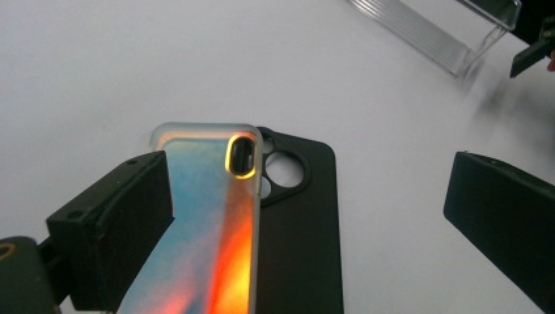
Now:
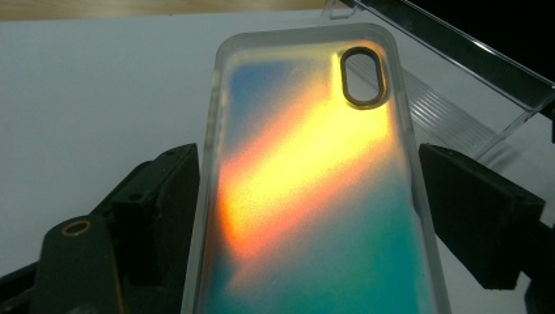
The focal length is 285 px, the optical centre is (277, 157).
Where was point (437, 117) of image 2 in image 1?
[425, 38]
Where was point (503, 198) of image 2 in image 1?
on the gripper
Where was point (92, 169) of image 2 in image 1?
[198, 145]
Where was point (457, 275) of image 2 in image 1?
hidden
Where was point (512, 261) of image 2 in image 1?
on the gripper
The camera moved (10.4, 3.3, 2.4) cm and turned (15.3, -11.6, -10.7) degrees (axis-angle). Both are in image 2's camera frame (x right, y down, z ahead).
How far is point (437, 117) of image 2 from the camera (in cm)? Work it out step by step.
Same point in image 1: (425, 38)
Lens distortion: small
Corrected for the turn = (425, 38) rotated by (-15.3, 11.6, 10.7) degrees = (510, 146)
Shift in x = 510 - 437 = 73 px
Pixels from centre = 510 - 277 = 233 px
Depth = (focal length * move right - pixels from centre * move ahead) / shift = (285 * 10.4 - 233 * 2.4) / 73 = (2964 - 559.2) / 73 = 2404.8 / 73 = 32.9 cm
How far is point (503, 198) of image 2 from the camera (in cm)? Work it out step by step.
Same point in image 1: it moves with the camera, so can't triangulate
Depth by eye: about 6.5 cm
